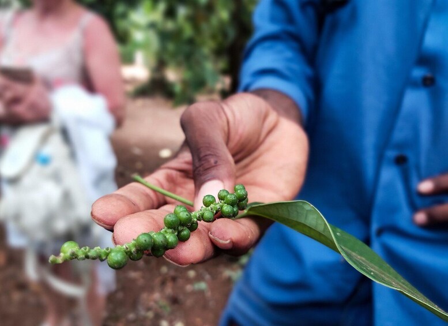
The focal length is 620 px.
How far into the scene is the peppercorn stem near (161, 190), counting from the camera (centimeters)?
37.4 cm
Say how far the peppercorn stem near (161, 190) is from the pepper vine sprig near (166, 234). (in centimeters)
5.7 cm
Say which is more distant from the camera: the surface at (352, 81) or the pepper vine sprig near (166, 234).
the surface at (352, 81)
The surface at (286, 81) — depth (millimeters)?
533 mm
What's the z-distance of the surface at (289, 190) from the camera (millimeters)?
426 mm
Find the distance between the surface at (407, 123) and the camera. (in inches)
18.7 in
